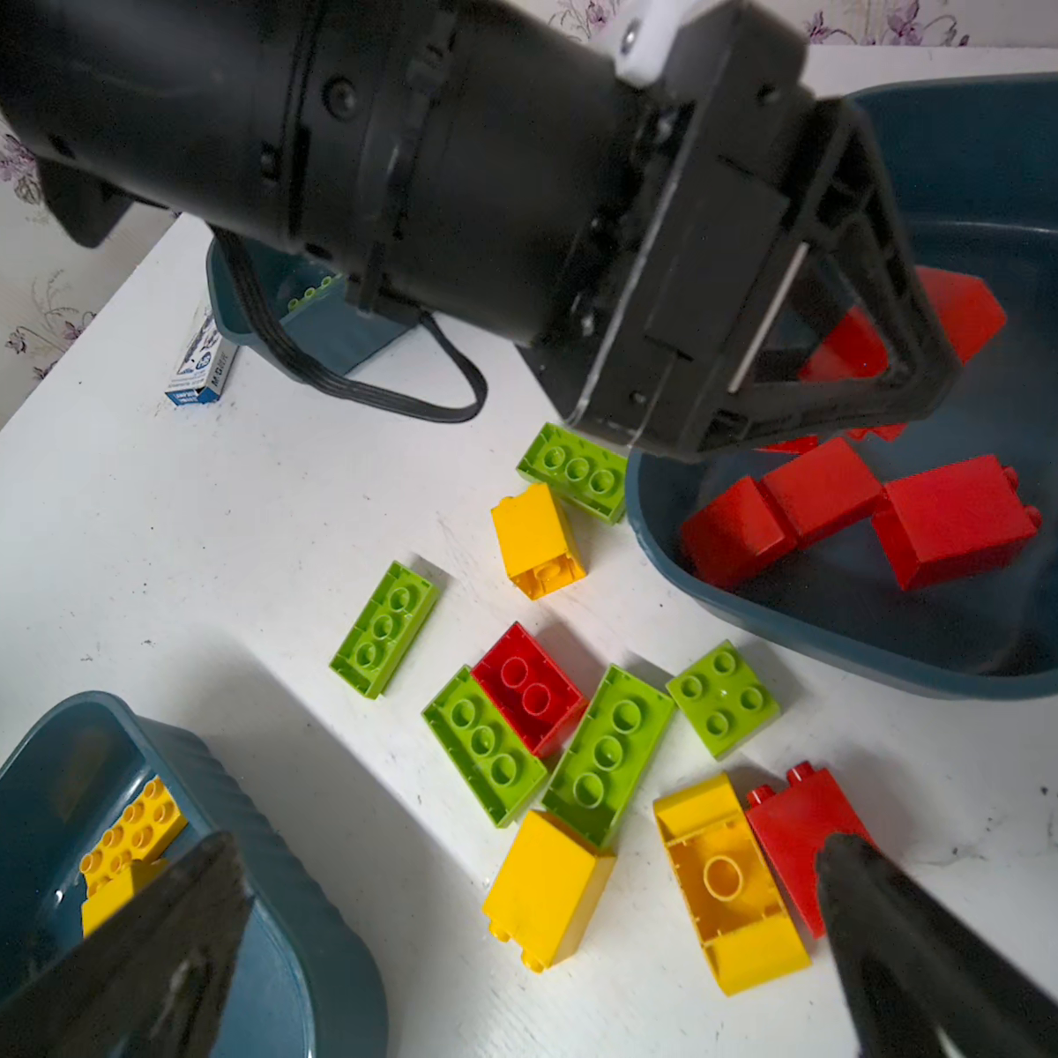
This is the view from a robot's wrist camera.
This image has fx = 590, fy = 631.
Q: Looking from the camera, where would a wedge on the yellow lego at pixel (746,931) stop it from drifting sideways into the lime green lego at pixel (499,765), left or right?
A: left
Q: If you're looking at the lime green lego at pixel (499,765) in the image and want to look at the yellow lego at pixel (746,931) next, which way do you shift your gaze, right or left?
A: right
